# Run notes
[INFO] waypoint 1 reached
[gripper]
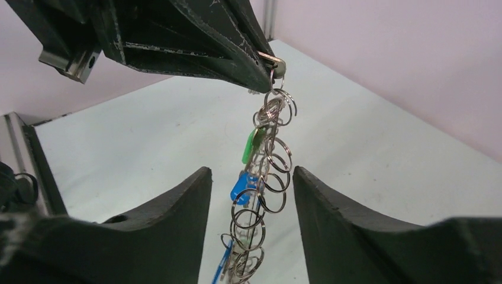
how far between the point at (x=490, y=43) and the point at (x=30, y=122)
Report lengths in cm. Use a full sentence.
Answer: The segment joining the point at (x=490, y=43) and the point at (x=30, y=122) has a length of 96.3 cm.
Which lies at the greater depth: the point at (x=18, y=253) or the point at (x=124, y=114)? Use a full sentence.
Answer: Depth comparison of the point at (x=18, y=253) and the point at (x=124, y=114): the farther is the point at (x=124, y=114).
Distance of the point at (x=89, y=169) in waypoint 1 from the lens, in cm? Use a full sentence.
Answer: The point at (x=89, y=169) in waypoint 1 is at a depth of 46.1 cm.
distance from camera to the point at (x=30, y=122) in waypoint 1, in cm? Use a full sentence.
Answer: The camera is separated from the point at (x=30, y=122) in waypoint 1 by 57.9 cm.
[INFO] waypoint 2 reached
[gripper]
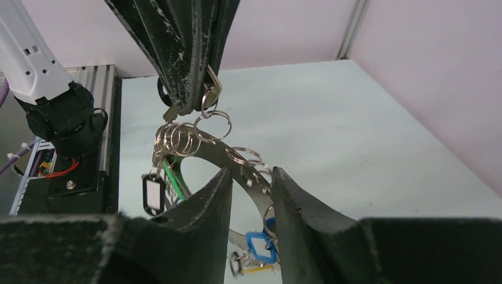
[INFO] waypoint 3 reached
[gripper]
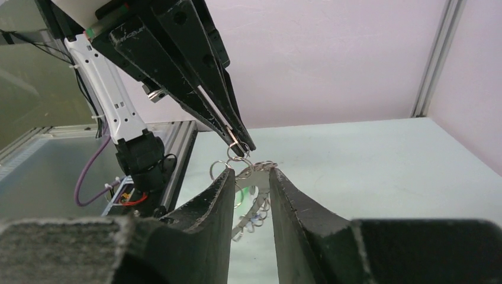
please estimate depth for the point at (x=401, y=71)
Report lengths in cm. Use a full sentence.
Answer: Relative to the camera, the point at (x=401, y=71) sits at a depth of 75.5 cm.
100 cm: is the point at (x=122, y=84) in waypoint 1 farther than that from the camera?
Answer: no
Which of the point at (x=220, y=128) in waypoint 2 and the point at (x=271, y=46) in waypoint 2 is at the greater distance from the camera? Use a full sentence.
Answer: In terms of distance to the camera, between the point at (x=220, y=128) in waypoint 2 and the point at (x=271, y=46) in waypoint 2 the larger belongs to the point at (x=271, y=46) in waypoint 2.
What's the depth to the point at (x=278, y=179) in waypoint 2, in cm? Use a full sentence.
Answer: The depth of the point at (x=278, y=179) in waypoint 2 is 11.9 cm.
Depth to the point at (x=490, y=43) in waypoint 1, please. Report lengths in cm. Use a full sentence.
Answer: The camera sees the point at (x=490, y=43) in waypoint 1 at a depth of 46.4 cm.
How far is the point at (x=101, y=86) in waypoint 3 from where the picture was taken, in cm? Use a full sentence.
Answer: Along the camera's viewing axis, the point at (x=101, y=86) in waypoint 3 is 44.7 cm out.
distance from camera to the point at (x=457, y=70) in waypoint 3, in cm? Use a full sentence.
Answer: Measured from the camera, the point at (x=457, y=70) in waypoint 3 is 66.0 cm away.
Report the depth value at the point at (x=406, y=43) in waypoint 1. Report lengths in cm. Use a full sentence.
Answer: Along the camera's viewing axis, the point at (x=406, y=43) in waypoint 1 is 57.1 cm out.
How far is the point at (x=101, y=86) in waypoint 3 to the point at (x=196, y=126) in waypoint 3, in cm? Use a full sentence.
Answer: The actual distance between the point at (x=101, y=86) in waypoint 3 and the point at (x=196, y=126) in waypoint 3 is close to 41.4 cm.
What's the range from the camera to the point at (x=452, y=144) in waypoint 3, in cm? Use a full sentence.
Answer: The scene depth at the point at (x=452, y=144) in waypoint 3 is 65.0 cm.
